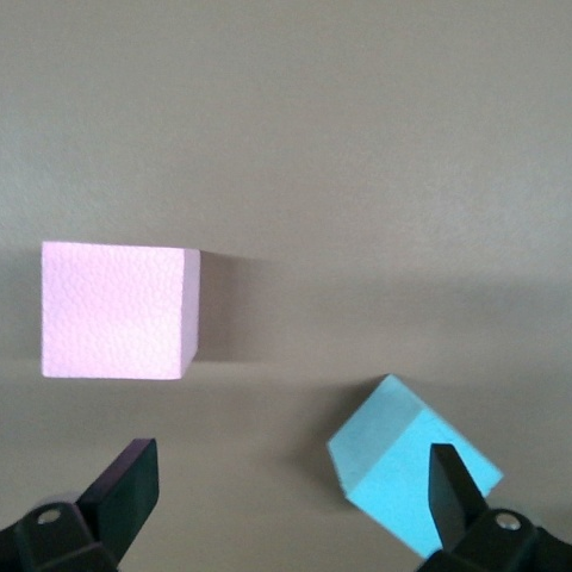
tilted light blue block position in the image	397,459
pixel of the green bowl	Not found
pink block pixel	117,311
